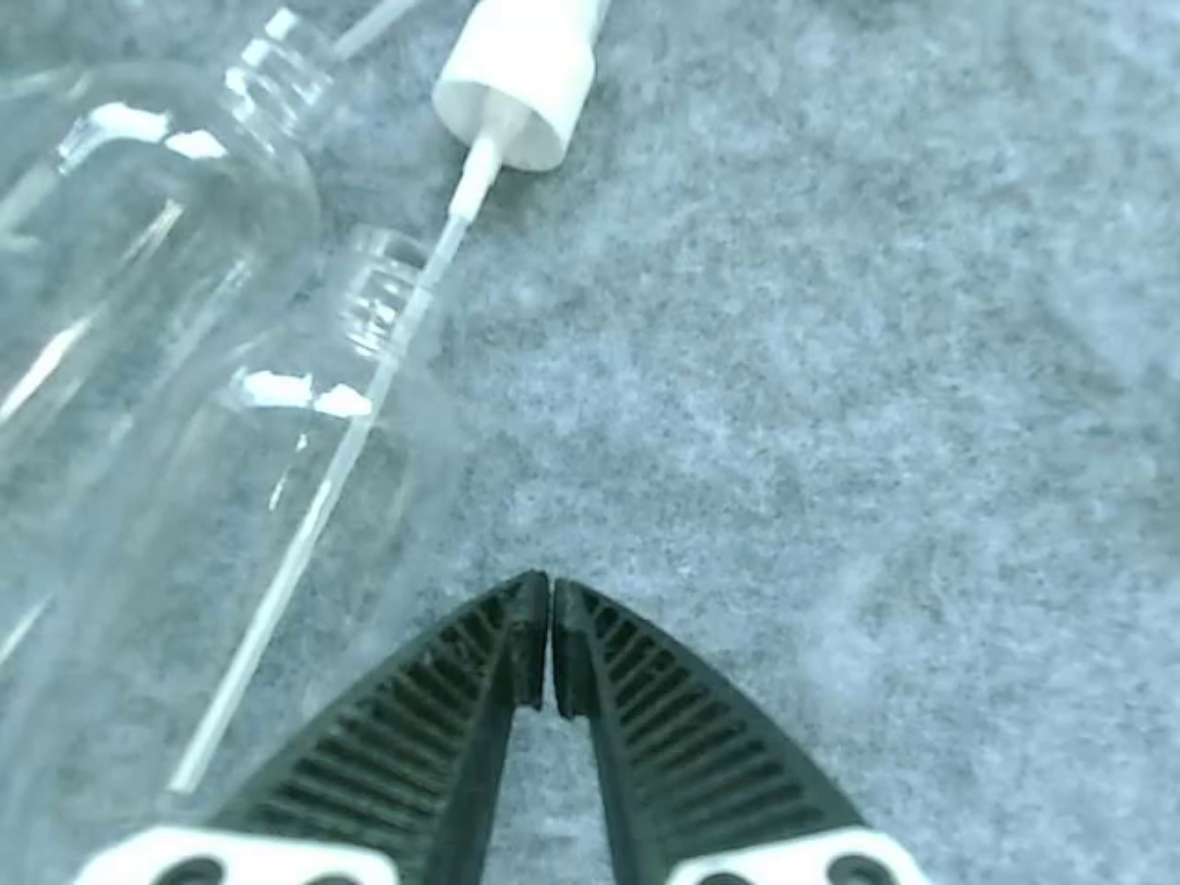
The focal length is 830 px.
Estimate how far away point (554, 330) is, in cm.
14.1
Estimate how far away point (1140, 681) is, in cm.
13.0
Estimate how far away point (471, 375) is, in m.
0.140
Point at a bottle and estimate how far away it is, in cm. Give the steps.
Location: (292, 465)
Edges: (123, 459), (318, 668)
Size in pixels = √((318 - 123)² + (668 - 459)²) = 286 px
Actual size ≈ 4.8 cm
Depth = focal length · actual size / size in pixels = 830 · 4.8 / 286 = 13.9 cm
